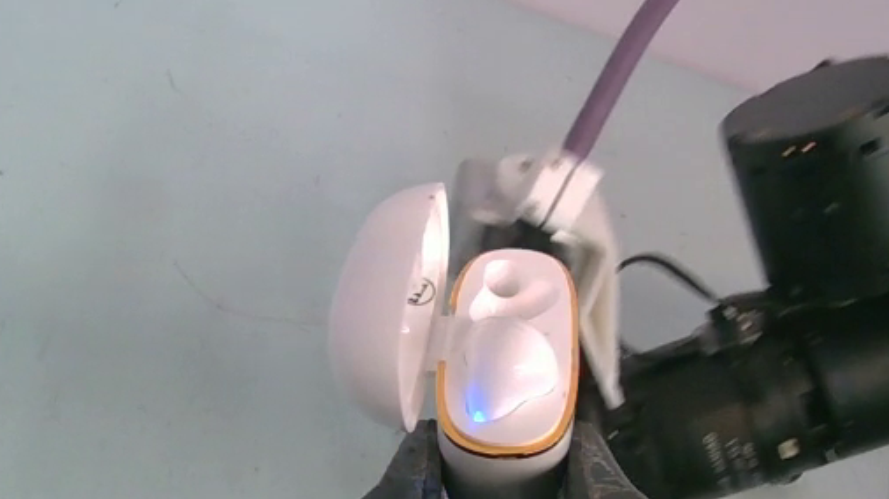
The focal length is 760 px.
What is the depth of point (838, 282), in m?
0.214
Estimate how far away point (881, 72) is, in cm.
19.8
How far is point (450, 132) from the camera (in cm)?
54.3
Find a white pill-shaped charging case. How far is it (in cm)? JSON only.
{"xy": [482, 338], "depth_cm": 11.8}
